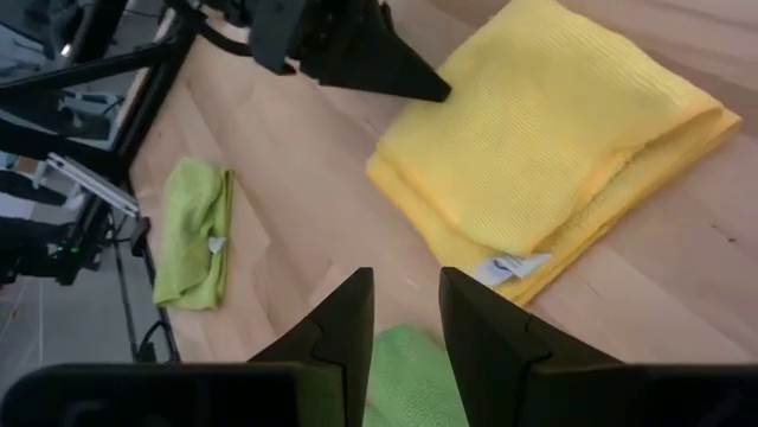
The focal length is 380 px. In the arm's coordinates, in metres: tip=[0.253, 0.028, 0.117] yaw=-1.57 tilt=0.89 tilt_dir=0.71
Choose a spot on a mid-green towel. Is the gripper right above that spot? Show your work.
Mid-green towel: pixel (408, 368)
Going straight down, the gripper lands at: (548, 300)
Error right in the image ≈ -0.078 m
Error up in the image ≈ -0.038 m
Image right, in the arm's axes = (cos(yaw), sin(yaw)) = (cos(-1.57), sin(-1.57)) = (0.001, -1.000)
Image up, in the arm's axes = (-sin(yaw), cos(yaw)) = (1.000, 0.001)
Move = error right × image right + error up × image up = -0.078 × (0.001, -1.000) + (-0.038) × (1.000, 0.001) = (-0.038, 0.078) m
New position = tip + move = (0.253, 0.028) + (-0.038, 0.078) = (0.215, 0.106) m
Length of the move = √((-0.038)² + 0.078²) = 0.087 m
Lined up (within 0.02 m)? 0.087 ≥ 0.02, so no
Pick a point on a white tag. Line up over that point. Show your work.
White tag: pixel (509, 267)
Going straight down, the gripper lands at: (548, 300)
Error right in the image ≈ -0.015 m
Error up in the image ≈ 0.018 m
Image right, in the arm's axes = (cos(yaw), sin(yaw)) = (cos(-1.57), sin(-1.57)) = (0.001, -1.000)
Image up, in the arm's axes = (-sin(yaw), cos(yaw)) = (1.000, 0.001)
Move = error right × image right + error up × image up = -0.015 × (0.001, -1.000) + 0.018 × (1.000, 0.001) = (0.018, 0.015) m
New position = tip + move = (0.253, 0.028) + (0.018, 0.015) = (0.271, 0.043) m
Length of the move = √(0.018² + 0.015²) = 0.023 m
Lined up before the move (within 0.02 m)? 0.023 ≥ 0.02, so no
